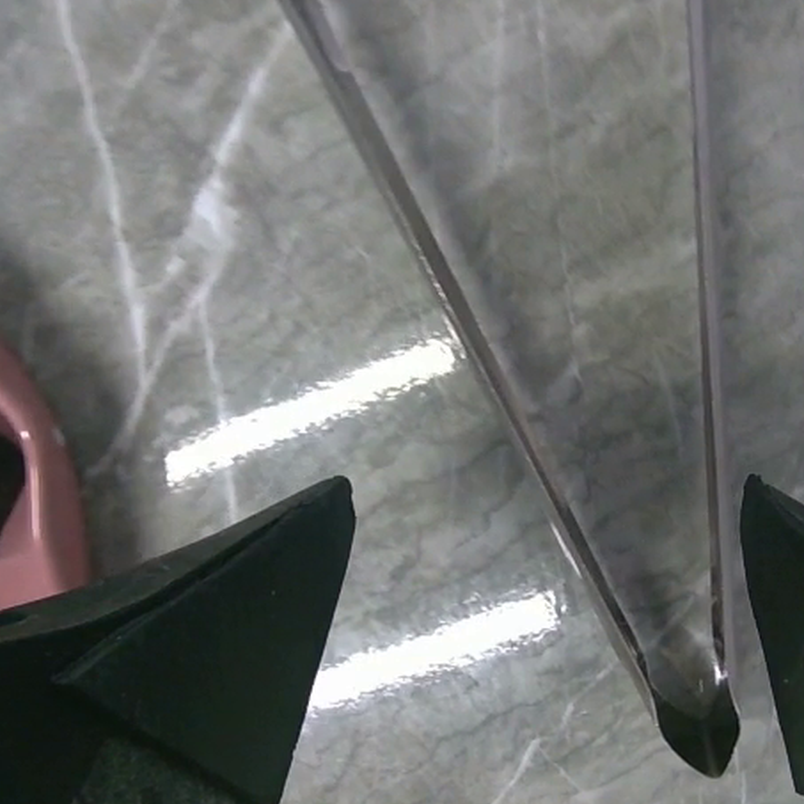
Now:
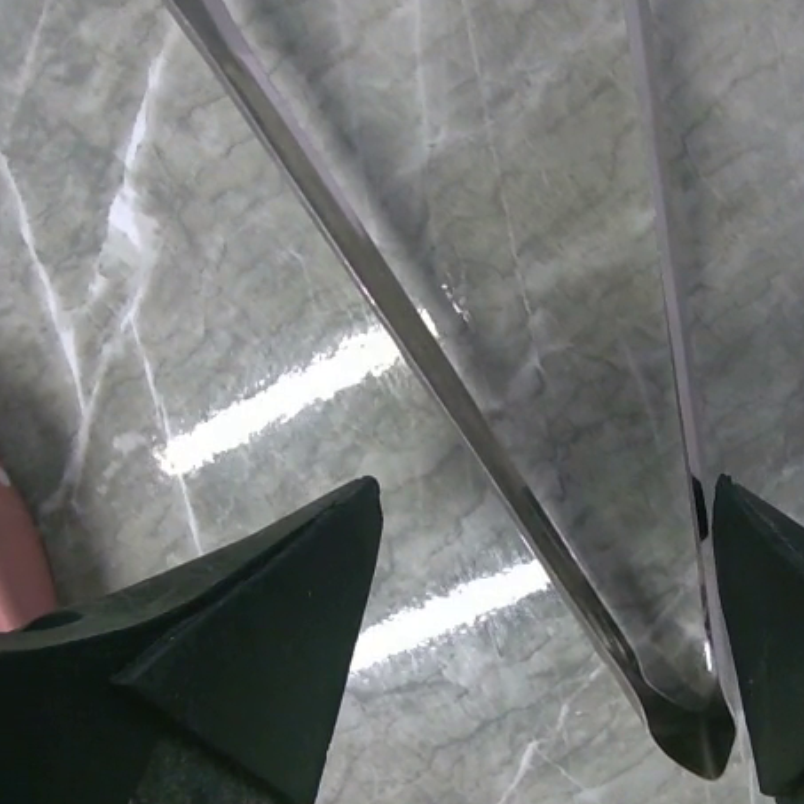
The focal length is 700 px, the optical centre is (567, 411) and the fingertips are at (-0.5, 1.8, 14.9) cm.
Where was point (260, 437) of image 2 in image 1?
[307, 420]
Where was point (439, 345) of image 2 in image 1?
[488, 346]
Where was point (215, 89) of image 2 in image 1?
[310, 100]
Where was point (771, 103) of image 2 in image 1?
out of view
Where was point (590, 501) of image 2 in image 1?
[613, 505]
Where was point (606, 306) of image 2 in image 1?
[644, 325]
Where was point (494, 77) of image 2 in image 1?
[562, 112]
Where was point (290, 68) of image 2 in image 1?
[379, 87]
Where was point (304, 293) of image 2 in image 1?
[366, 289]
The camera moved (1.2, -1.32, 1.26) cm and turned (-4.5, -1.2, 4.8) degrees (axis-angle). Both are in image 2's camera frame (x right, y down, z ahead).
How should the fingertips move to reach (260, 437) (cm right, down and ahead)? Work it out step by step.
In image 1: (307, 420)
Lens distortion: small
Corrected for the turn = (307, 420) rotated by (4.5, 1.2, -4.8) degrees = (323, 386)
Shift in x = 323 - 260 = 63 px
Pixels from centre = 323 - 567 = -244 px
Depth = (focal length * move right - pixels from centre * move ahead) / shift = (700 * 1.2 - (-244) * 1.26) / 63 = (840 - (-307.44)) / 63 = 1147.44 / 63 = 18.2 cm
Right of the camera = (x - centre x) * depth / focal length = (260 - 567) * 18.2 / 700 = -8.0 cm
Down from the camera = (y - centre y) * depth / focal length = (437 - 411) * 18.2 / 700 = 0.7 cm
From the fingertips = (right, down, depth) - fingertips = (-8.0, 0.7, 18.2) - (-0.5, 1.8, 14.9) = (-7.5, -1.1, 3.3) cm
Between the fingers? no
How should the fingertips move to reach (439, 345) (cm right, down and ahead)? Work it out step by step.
In image 1: (488, 346)
Lens distortion: small
Corrected for the turn = (488, 346) rotated by (4.5, 1.2, -4.8) degrees = (495, 297)
Shift in x = 495 - 439 = 56 px
Pixels from centre = 495 - 567 = -72 px
Depth = (focal length * move right - pixels from centre * move ahead) / shift = (700 * 1.2 - (-72) * 1.26) / 56 = (840 - (-90.72)) / 56 = 930.72 / 56 = 16.6 cm
Right of the camera = (x - centre x) * depth / focal length = (439 - 567) * 16.6 / 700 = -3.0 cm
Down from the camera = (y - centre y) * depth / focal length = (345 - 411) * 16.6 / 700 = -1.6 cm
From the fingertips = (right, down, depth) - fingertips = (-3.0, -1.6, 16.6) - (-0.5, 1.8, 14.9) = (-2.5, -3.4, 1.7) cm
Between the fingers? no
